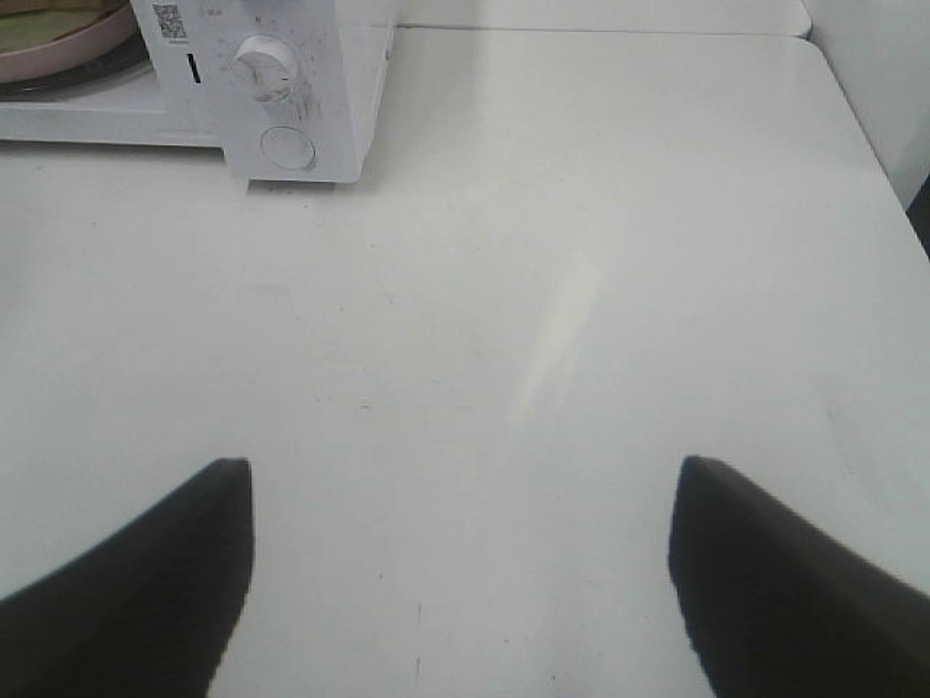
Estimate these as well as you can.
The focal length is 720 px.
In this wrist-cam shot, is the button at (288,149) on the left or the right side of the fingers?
Left.

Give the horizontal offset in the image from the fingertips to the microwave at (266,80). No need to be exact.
Left by 11 cm.

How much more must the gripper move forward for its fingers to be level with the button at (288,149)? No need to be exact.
About 41 cm.

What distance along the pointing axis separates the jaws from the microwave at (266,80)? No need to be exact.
About 36 cm.

